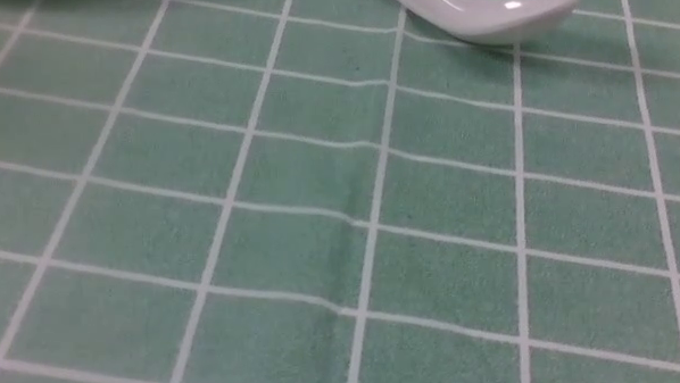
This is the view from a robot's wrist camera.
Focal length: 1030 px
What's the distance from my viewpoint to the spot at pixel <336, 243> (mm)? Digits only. 331
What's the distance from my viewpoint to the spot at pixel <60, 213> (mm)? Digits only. 327
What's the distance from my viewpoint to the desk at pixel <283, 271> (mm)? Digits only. 319
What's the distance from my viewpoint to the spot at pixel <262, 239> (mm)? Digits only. 328
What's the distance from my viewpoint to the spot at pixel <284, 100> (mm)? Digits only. 386
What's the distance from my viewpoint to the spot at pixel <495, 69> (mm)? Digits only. 417
